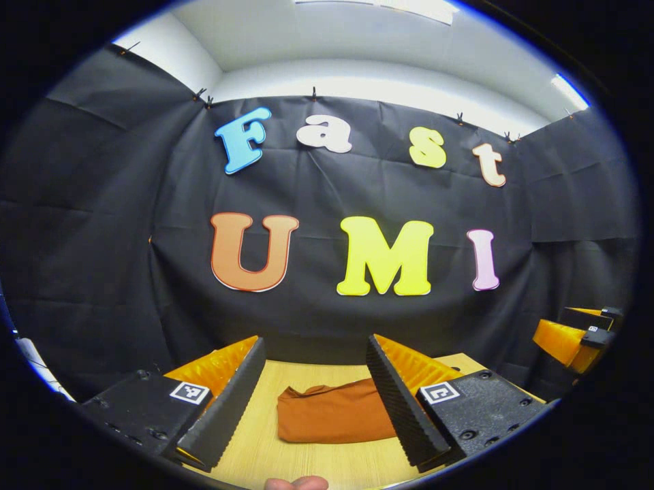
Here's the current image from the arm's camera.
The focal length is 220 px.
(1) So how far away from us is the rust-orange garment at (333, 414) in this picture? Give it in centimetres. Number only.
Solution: 40.3
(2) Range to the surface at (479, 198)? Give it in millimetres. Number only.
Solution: 814
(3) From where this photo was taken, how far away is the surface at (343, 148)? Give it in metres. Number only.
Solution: 0.819
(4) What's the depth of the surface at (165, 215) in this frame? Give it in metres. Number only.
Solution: 0.688
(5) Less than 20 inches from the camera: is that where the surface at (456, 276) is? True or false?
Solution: False
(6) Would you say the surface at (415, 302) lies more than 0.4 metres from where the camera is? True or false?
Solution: True
